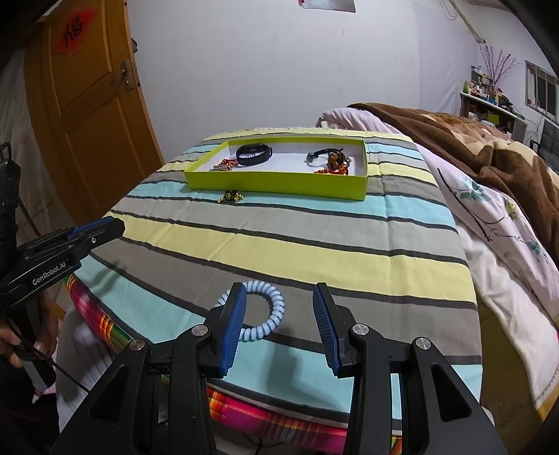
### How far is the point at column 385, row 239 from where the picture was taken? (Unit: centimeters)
20.1

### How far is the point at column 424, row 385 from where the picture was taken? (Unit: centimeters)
4.4

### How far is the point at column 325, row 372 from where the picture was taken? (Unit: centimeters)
11.9

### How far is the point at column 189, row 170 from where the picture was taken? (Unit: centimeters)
32.9

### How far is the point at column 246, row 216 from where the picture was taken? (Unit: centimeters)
26.0

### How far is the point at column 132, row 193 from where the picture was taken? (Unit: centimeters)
38.5

